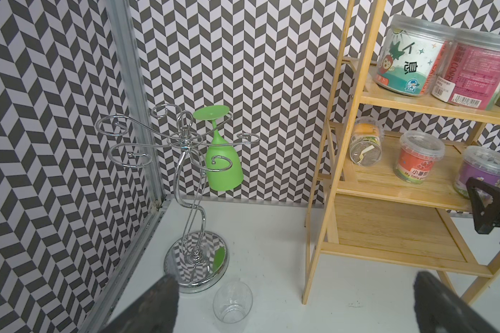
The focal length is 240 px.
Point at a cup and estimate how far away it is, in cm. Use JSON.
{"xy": [232, 304], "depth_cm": 50.8}
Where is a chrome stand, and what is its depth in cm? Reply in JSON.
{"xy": [196, 259], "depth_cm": 56.3}
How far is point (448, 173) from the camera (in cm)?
45.1
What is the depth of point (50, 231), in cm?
40.5
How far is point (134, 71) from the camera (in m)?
0.561
